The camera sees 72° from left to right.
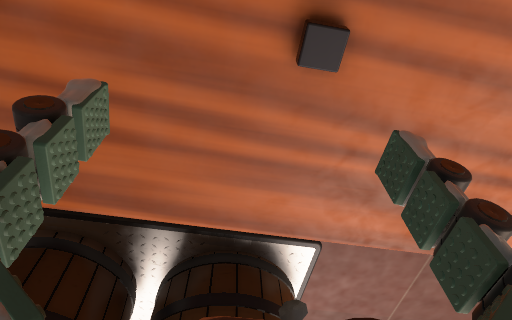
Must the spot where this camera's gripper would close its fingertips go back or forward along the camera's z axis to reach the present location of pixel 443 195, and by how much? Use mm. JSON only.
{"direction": "back", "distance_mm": 35}

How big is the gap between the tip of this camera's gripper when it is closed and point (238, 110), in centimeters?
16.9

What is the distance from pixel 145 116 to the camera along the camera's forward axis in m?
0.316

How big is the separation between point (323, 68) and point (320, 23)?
3.4 cm

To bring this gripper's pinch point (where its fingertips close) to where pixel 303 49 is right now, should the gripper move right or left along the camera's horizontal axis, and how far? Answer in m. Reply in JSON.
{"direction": "right", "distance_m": 0.038}

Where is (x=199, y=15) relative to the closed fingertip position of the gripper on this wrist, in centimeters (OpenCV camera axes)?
(-4.2, -9.8, 12.1)

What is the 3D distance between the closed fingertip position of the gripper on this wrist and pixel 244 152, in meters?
0.190

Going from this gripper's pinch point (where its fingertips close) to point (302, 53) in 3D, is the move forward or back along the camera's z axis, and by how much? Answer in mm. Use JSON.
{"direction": "forward", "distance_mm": 125}

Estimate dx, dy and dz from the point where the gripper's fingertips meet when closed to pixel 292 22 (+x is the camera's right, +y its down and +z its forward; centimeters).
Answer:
(3.0, -9.4, 12.6)

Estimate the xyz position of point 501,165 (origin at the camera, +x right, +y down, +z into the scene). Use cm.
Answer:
(24.6, 0.5, 35.4)

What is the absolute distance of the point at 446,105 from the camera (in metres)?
0.317

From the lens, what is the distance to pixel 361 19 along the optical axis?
0.901 ft

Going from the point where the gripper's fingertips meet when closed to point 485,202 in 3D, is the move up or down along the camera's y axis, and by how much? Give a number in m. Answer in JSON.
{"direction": "down", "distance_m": 0.026}

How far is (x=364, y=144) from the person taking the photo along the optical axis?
0.337 m

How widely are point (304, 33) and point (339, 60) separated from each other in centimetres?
3.5

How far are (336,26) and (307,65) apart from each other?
0.035 meters

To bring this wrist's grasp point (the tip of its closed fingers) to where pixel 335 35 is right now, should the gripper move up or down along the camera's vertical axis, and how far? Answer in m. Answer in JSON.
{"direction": "up", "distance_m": 0.081}

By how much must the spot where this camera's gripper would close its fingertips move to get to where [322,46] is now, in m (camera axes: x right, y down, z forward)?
(0.052, -0.074, 0.122)

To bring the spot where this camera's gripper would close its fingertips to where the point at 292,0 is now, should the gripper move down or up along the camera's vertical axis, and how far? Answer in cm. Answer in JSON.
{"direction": "up", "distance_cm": 10.7}

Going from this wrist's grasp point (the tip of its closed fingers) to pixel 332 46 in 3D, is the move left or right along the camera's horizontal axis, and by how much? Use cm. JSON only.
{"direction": "right", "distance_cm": 6.0}
